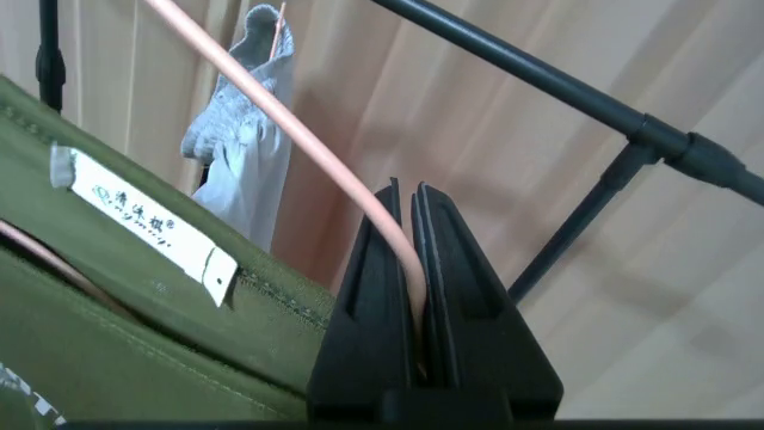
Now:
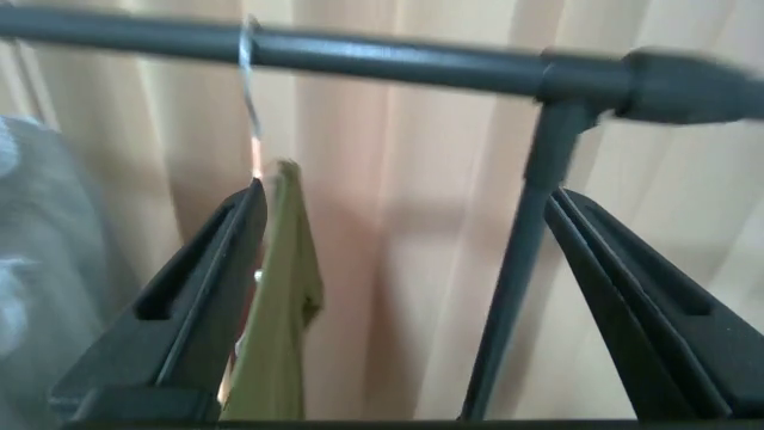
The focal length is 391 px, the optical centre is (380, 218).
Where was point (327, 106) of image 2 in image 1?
[448, 69]
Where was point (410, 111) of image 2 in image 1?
[505, 96]
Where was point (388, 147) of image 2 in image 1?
[477, 116]
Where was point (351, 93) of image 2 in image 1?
[470, 66]
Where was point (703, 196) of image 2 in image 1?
[682, 237]
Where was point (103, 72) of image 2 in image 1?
out of view
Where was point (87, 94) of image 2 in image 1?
out of view
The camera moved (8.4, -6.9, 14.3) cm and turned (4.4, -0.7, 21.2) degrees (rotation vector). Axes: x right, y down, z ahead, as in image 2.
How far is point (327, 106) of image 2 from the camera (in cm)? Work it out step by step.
In image 1: (448, 69)
Lens distortion: small
With the camera's turn undone = (448, 69) rotated by (-4.4, 0.7, -21.2) degrees = (399, 87)
Disparity in x = 399 - 327 = 72 px
Pixels from centre = 399 - 380 = 19 px
Depth = (focal length × move right - pixels from centre × move ahead) / disparity = (391 × 8.4 - 19 × 14.3) / 72 = (3284.4 - 271.7) / 72 = 3012.7 / 72 = 41.8 cm
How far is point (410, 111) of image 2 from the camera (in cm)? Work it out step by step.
In image 1: (505, 96)
Lens distortion: small
With the camera's turn undone = (505, 96) rotated by (-4.4, 0.7, -21.2) degrees = (461, 91)
Disparity in x = 461 - 410 = 51 px
Pixels from centre = 461 - 380 = 81 px
Depth = (focal length × move right - pixels from centre × move ahead) / disparity = (391 × 8.4 - 81 × 14.3) / 51 = (3284.4 - 1158.3) / 51 = 2126.1 / 51 = 41.7 cm
